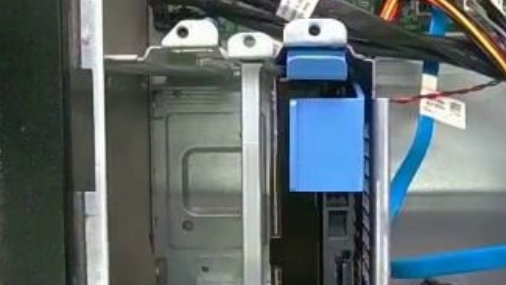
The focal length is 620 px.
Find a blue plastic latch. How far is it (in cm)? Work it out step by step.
Position in the image: (326, 125)
Edge pixels: (327, 98), (327, 190)
Size in pixels = 190 - 98 = 92 px
Physical size ≈ 2.6 cm
Depth = focal length × physical size / size in pixels = 620 × 2.6 / 92 = 17.5 cm
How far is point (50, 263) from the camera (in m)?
0.155
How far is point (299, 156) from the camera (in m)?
0.172
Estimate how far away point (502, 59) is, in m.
0.260
